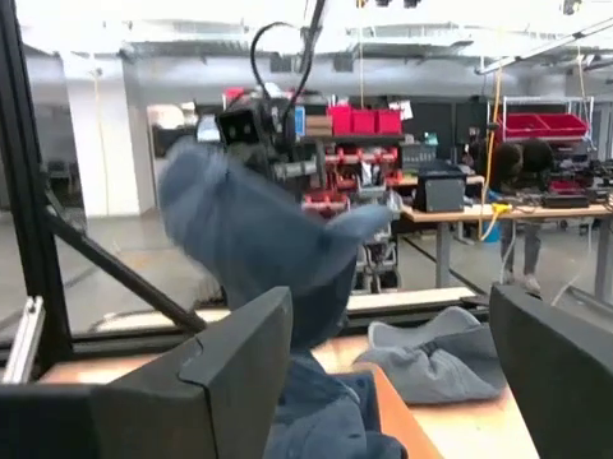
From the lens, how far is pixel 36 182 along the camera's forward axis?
2.002 feet

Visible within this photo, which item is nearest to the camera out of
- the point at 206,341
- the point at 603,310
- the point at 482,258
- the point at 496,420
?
the point at 206,341

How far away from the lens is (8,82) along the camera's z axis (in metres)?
0.588

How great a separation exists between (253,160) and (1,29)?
0.420m

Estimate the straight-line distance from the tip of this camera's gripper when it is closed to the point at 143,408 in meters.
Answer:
0.073

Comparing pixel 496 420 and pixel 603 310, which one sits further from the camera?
pixel 603 310

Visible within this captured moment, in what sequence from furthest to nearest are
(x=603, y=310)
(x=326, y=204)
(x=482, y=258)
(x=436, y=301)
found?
(x=482, y=258), (x=603, y=310), (x=326, y=204), (x=436, y=301)

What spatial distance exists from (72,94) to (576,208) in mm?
5410

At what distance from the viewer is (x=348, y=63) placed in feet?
16.748

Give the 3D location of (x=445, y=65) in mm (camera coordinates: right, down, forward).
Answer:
(1758, -2077, 5041)

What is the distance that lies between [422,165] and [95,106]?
3956 millimetres

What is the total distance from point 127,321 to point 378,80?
194.63 inches

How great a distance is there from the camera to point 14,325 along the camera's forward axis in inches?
115.64

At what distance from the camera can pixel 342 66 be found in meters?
5.110

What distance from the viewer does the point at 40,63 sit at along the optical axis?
5055mm

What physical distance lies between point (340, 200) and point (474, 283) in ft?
5.598

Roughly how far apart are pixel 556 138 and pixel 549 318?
216.27 inches

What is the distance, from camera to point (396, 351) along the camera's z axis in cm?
55.4

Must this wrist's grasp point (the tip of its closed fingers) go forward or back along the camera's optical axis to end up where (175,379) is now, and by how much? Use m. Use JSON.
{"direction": "back", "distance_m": 0.045}

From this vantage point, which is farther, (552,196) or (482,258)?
(482,258)

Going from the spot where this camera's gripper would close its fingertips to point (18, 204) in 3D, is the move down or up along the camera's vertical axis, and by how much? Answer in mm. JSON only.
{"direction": "up", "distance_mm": 54}

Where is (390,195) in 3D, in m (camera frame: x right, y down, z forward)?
(0.476, -0.191, 2.286)

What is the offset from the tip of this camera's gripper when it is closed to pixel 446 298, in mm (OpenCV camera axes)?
(255, 118, 679)

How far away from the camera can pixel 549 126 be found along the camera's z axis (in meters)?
4.608

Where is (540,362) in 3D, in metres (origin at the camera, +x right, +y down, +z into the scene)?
(0.046, 0.026, 0.076)

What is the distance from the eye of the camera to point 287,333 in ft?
0.325

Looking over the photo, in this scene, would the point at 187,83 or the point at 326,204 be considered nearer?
the point at 326,204
